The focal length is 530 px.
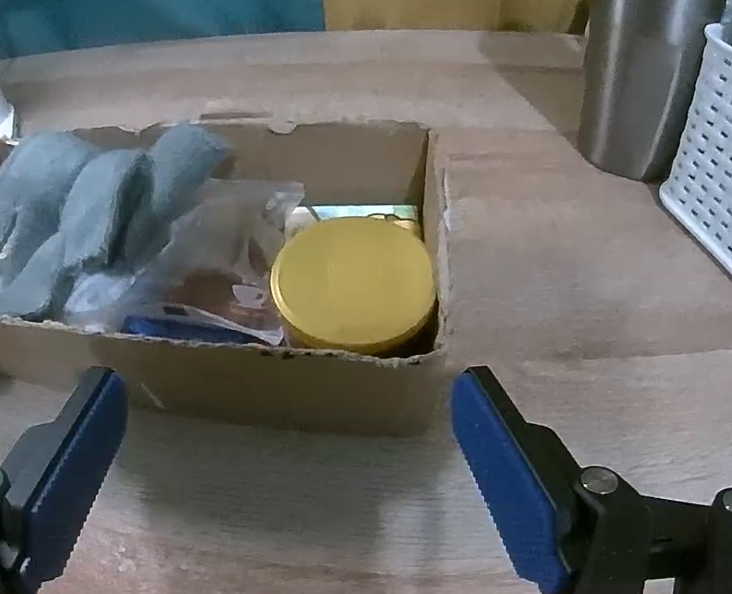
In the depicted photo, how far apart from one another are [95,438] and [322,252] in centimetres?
11.0

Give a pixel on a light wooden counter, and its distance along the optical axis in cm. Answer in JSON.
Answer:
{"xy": [296, 570], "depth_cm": 17.8}

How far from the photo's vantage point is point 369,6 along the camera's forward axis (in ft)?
1.396

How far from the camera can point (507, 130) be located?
13.34 inches

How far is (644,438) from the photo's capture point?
8.00 inches

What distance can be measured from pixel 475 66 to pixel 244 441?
13.41 inches

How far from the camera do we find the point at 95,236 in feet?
0.602

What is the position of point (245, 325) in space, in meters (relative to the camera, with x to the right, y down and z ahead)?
(-0.045, 0.011, 0.197)

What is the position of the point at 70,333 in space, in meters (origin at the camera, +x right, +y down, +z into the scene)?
(-0.099, 0.015, 0.158)

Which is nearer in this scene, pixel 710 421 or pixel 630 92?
pixel 710 421

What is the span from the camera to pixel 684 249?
0.876 ft

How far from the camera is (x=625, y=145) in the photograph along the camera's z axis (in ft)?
0.948

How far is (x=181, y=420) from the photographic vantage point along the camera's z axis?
213 millimetres

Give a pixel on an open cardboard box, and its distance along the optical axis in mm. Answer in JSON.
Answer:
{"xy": [211, 390], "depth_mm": 184}

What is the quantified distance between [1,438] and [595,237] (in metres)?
0.324

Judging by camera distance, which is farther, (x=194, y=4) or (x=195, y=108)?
(x=194, y=4)

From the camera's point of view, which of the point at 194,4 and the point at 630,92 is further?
the point at 194,4

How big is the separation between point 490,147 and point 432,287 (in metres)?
0.187

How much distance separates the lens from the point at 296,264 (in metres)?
0.181

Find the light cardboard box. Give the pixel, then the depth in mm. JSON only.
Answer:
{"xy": [296, 397], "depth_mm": 181}

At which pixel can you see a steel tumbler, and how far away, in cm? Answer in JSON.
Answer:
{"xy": [647, 46], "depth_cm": 23.4}
